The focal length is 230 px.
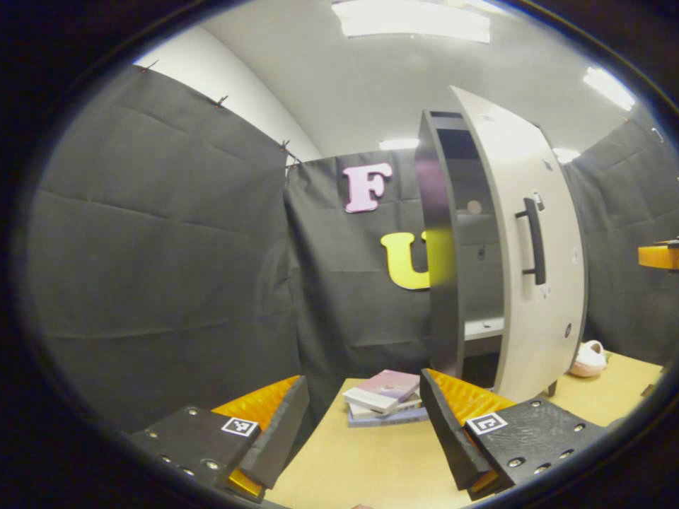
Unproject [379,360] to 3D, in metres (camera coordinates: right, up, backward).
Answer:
(0.197, -0.624, -1.041)

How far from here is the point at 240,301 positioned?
0.880 meters

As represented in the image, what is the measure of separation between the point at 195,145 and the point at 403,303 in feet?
4.240

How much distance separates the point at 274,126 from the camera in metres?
1.972

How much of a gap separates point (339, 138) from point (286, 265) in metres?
2.733

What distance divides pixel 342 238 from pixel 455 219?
0.837m

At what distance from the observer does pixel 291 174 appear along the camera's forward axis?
1424 millimetres

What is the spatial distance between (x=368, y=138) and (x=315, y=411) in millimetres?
3672

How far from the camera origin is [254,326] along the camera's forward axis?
91.0 cm

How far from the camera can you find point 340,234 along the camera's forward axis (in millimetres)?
1268

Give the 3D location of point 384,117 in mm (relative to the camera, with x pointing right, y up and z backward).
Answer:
(552, 2085, -2465)

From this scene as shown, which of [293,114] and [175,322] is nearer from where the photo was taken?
[175,322]

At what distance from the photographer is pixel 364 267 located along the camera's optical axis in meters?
1.190

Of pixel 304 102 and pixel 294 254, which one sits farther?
pixel 304 102

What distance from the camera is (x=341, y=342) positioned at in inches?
43.54

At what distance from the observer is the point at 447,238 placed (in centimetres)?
51.3

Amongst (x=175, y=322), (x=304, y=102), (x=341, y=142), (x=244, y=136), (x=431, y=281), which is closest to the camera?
(x=175, y=322)

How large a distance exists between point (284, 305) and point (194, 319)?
1.745 feet

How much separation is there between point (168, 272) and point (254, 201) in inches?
24.58

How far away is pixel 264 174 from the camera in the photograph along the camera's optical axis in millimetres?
1183

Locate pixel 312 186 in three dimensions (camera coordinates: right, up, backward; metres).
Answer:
(-0.177, 0.494, -1.396)

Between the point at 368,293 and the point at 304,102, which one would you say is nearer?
the point at 368,293

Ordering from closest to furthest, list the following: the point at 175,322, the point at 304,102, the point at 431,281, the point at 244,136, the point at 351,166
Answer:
the point at 175,322 → the point at 431,281 → the point at 244,136 → the point at 351,166 → the point at 304,102
